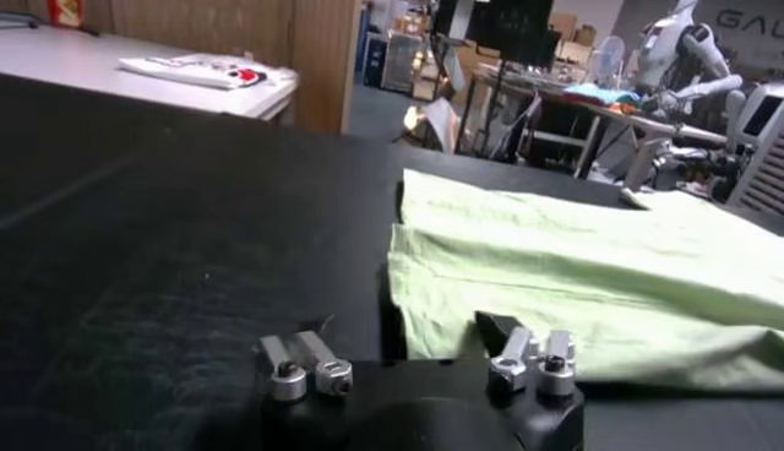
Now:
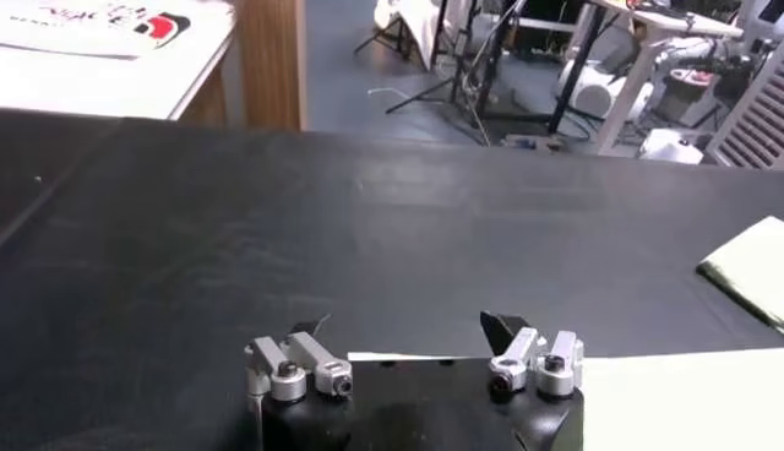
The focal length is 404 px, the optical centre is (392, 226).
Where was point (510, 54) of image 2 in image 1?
[525, 161]
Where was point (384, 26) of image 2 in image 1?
[411, 128]
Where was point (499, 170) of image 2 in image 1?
[497, 172]
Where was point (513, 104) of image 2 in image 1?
hidden
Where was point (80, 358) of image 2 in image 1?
[200, 199]
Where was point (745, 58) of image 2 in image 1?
[731, 159]
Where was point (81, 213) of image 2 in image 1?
[196, 147]
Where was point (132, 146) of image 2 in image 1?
[229, 124]
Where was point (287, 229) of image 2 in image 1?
[336, 173]
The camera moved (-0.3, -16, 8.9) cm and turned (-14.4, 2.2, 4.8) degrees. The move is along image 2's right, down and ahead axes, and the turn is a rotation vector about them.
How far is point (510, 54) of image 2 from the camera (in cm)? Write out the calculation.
In image 1: (525, 161)
Lens distortion: small
Corrected for the turn = (525, 161) rotated by (14.4, -2.2, -4.8) degrees = (507, 40)
Shift in y = 40 - 54 = -14 px
Pixels from centre = 40 - 226 = -186 px
Depth = (focal length × move down - pixels from centre × move ahead) / shift = (404 × (-16) - (-186) × 8.9) / (-14) = (-6464 - (-1655.4)) / (-14) = -4808.6 / (-14) = 343.5 cm
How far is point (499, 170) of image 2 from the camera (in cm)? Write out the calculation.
In image 1: (497, 172)
Lens distortion: small
Corrected for the turn = (497, 172) rotated by (14.4, -2.2, -4.8) degrees = (478, 55)
Shift in y = 55 - 170 = -115 px
Pixels from centre = 55 - 226 = -171 px
Depth = (focal length × move down - pixels from centre × move ahead) / shift = (404 × (-16) - (-171) × 8.9) / (-115) = (-6464 - (-1521.9)) / (-115) = -4942.1 / (-115) = 43.0 cm
